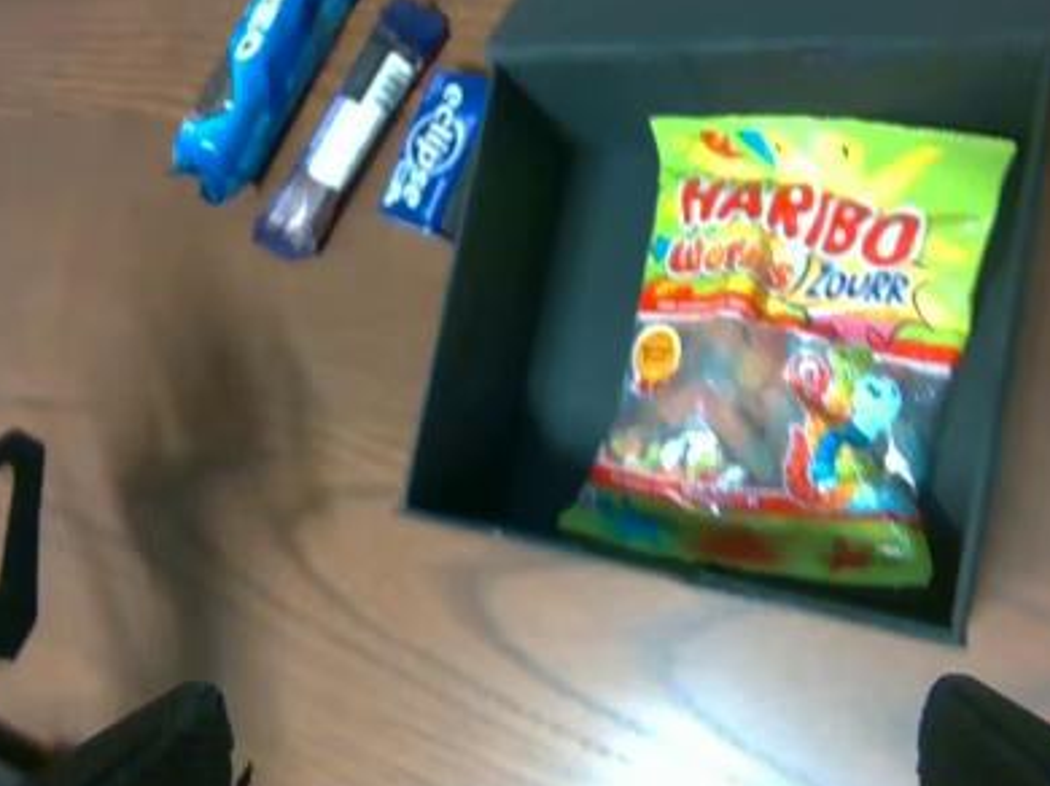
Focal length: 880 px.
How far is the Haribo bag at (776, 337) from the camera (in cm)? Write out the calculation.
Actual size: about 12.4 cm
Edges: (638, 310), (952, 372)
Apparent size = sqrt((952 - 638)^2 + (372 - 310)^2) = 320 px
Distance = focal length * actual size / apparent size = 880 * 12.4 / 320 = 34.1 cm
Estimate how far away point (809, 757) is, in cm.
33.2
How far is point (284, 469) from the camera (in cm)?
45.8
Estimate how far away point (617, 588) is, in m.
0.373
